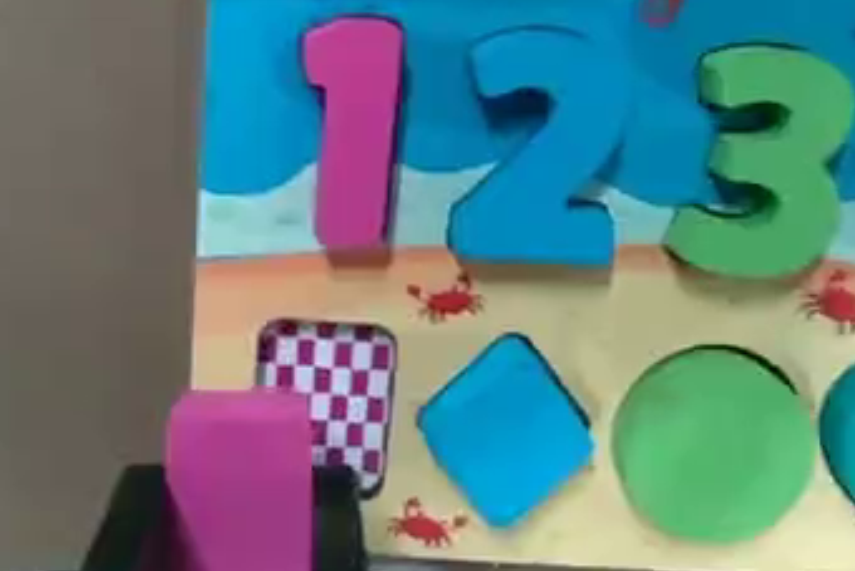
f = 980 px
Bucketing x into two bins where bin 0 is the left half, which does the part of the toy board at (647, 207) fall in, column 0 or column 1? column 1
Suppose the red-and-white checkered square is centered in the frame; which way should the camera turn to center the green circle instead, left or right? right
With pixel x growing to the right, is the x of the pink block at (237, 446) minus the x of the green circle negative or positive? negative
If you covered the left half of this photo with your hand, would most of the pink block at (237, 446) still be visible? no
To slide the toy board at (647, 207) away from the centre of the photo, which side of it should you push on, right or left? left
